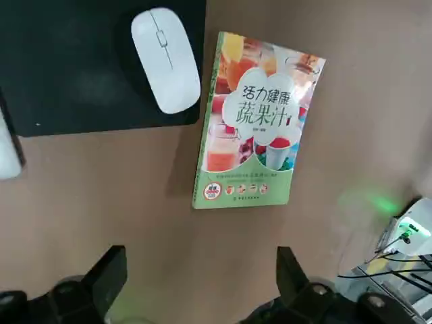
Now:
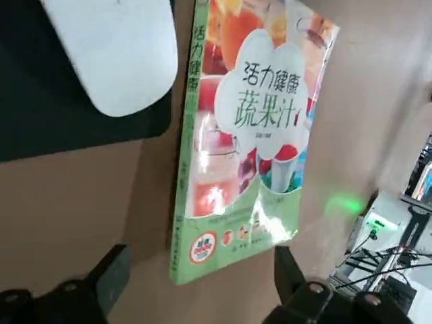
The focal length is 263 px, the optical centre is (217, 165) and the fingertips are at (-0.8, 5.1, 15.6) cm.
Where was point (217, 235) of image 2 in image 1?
[223, 186]
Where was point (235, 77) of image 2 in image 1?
[236, 95]
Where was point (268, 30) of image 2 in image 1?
[262, 67]
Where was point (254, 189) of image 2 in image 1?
[251, 163]
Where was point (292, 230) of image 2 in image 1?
[284, 198]
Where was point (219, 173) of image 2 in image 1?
[224, 148]
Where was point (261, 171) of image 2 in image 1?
[257, 152]
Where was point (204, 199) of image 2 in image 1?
[214, 162]
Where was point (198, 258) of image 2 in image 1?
[208, 196]
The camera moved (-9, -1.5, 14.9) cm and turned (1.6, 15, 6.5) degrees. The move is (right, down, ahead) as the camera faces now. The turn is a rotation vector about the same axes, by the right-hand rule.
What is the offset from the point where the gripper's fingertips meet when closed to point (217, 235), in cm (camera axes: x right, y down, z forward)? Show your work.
In image 1: (223, 186)
Lens distortion: small
With the camera's turn undone = (223, 186) rotated by (-1.6, -15, -6.5) degrees = (156, 197)
Shift in x = 156 - 217 = -61 px
Pixels from centre = 156 - 217 = -61 px
Depth = (focal length · move right - pixels from centre · move ahead) / shift = (263 · (-9) - (-61) · 14.9) / (-61) = (-2367 - (-908.9)) / (-61) = -1458.1 / (-61) = 23.9 cm
Right of the camera = (x - centre x) · depth / focal length = (217 - 217) · 23.9 / 263 = 0.0 cm
Down from the camera = (y - centre y) · depth / focal length = (235 - 165) · 23.9 / 263 = 6.4 cm
From the fingertips = (right, down, depth) - fingertips = (0.0, 6.4, 23.9) - (-0.8, 5.1, 15.6) = (0.8, 1.3, 8.3) cm
Between the fingers? no
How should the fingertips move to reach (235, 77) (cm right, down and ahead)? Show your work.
In image 1: (236, 95)
Lens distortion: small
With the camera's turn undone = (236, 95) rotated by (-1.6, -15, -6.5) degrees = (159, 104)
Shift in x = 159 - 235 = -76 px
Pixels from centre = 159 - 217 = -58 px
Depth = (focal length · move right - pixels from centre · move ahead) / shift = (263 · (-9) - (-58) · 14.9) / (-76) = (-2367 - (-864.2)) / (-76) = -1502.8 / (-76) = 19.8 cm
Right of the camera = (x - centre x) · depth / focal length = (235 - 217) · 19.8 / 263 = 1.4 cm
Down from the camera = (y - centre y) · depth / focal length = (77 - 165) · 19.8 / 263 = -6.6 cm
From the fingertips = (right, down, depth) - fingertips = (1.4, -6.6, 19.8) - (-0.8, 5.1, 15.6) = (2.2, -11.7, 4.2) cm
Between the fingers? no
